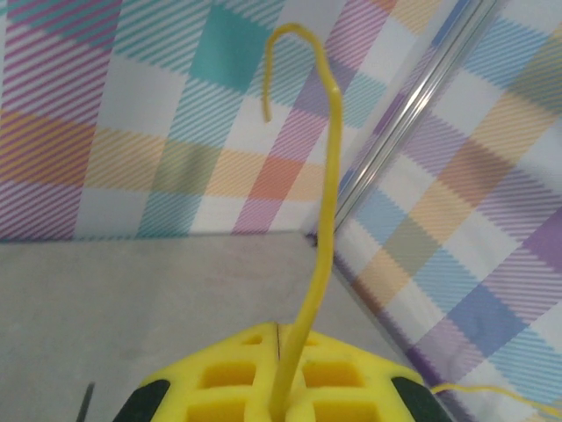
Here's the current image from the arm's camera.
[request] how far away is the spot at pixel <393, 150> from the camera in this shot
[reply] It's about 69.1 cm away.
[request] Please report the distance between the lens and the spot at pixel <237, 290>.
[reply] About 53.5 cm.
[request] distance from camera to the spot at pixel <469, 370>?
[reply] 57.9 cm or so.
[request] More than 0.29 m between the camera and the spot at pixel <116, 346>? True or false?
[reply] True
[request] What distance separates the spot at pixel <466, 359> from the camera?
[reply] Close to 58.4 cm.
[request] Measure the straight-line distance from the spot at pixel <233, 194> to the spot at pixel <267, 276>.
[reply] Looks like 15.2 cm.
